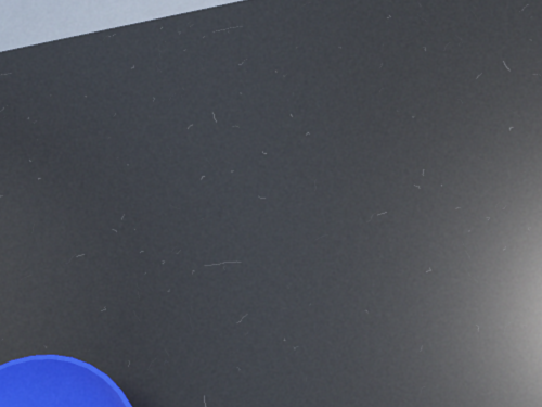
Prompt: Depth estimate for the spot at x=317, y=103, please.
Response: Its depth is about 0.558 metres.

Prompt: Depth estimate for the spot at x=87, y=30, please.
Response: Its depth is about 1.796 metres.

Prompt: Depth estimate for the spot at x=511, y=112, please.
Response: Its depth is about 0.507 metres.

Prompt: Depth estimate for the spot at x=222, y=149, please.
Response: Its depth is about 0.559 metres.

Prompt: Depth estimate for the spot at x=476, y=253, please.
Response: Its depth is about 0.458 metres.

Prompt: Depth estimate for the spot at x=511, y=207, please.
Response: Its depth is about 0.468 metres.

